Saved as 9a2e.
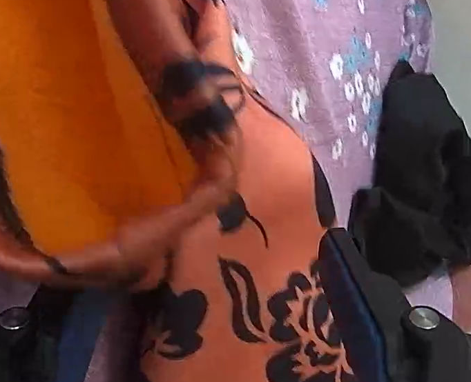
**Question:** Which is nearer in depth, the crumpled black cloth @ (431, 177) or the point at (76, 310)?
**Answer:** the point at (76, 310)

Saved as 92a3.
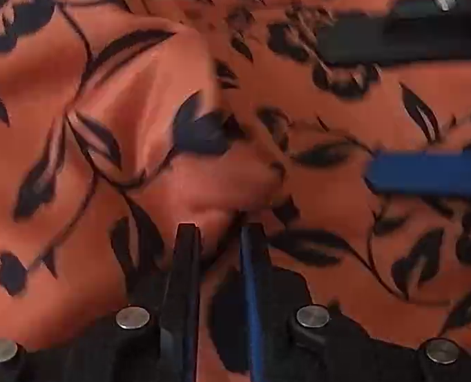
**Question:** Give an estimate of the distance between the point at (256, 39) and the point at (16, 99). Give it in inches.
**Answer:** about 6.7 inches

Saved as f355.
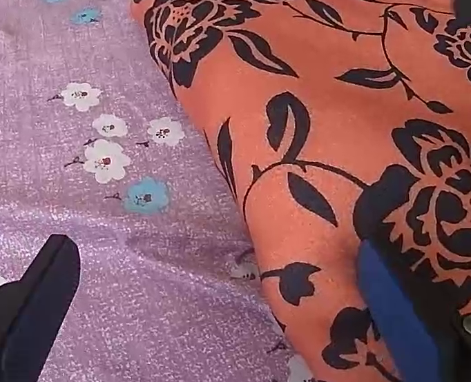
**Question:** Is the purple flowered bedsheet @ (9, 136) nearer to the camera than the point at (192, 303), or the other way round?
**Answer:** the point at (192, 303)

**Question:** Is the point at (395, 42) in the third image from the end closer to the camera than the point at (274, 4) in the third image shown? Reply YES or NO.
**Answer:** NO

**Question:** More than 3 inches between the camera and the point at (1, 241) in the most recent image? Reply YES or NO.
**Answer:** YES

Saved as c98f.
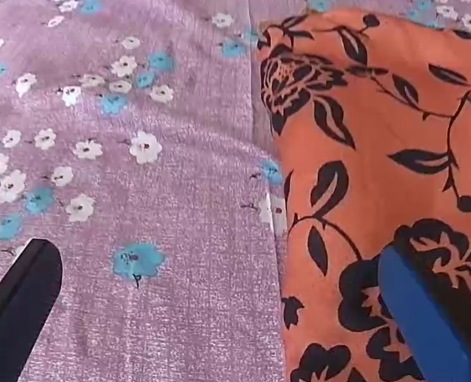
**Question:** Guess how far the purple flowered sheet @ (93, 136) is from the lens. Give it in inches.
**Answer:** about 11.2 inches

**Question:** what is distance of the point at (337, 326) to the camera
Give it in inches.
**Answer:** about 5.7 inches

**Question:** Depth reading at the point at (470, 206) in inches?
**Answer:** about 7.0 inches

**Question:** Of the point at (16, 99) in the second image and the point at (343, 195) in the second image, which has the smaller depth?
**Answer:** the point at (16, 99) in the second image

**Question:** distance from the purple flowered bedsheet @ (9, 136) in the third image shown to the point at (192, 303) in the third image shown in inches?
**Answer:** about 5.2 inches

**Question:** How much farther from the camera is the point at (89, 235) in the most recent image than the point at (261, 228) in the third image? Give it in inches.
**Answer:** 3.9 inches

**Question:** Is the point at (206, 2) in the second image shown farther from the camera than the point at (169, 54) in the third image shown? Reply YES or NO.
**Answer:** YES

